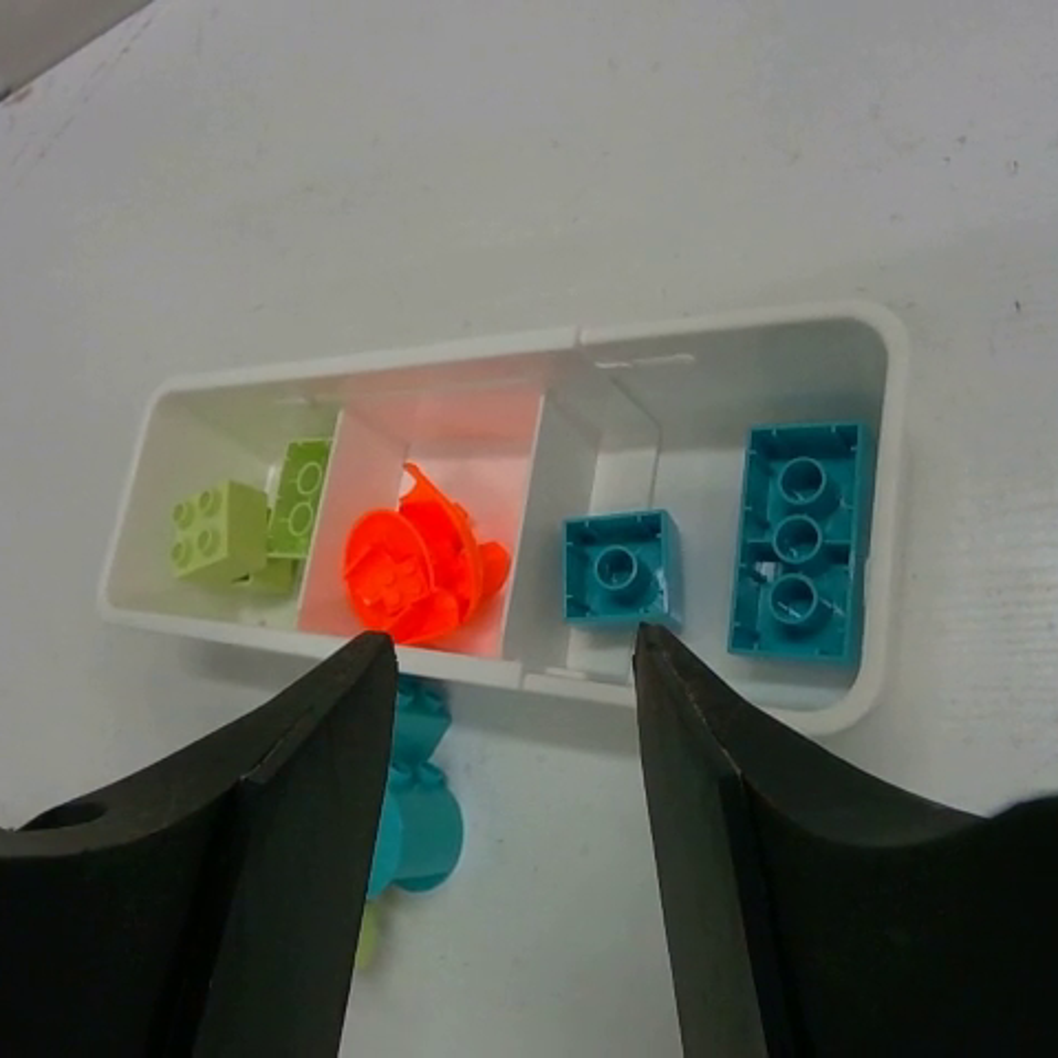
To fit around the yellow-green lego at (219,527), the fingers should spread four centimetres.
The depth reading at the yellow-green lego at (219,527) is thirty-two centimetres.
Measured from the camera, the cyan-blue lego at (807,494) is twenty-four centimetres away.
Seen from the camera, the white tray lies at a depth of twenty-six centimetres.
